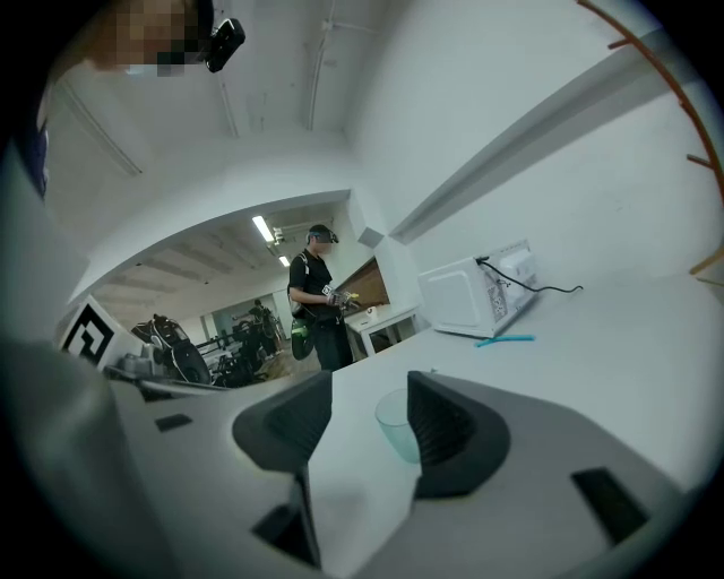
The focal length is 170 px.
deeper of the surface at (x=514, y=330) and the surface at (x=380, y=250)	The surface at (x=380, y=250).
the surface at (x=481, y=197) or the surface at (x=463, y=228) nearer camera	The surface at (x=481, y=197).
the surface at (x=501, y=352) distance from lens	14.4 inches.
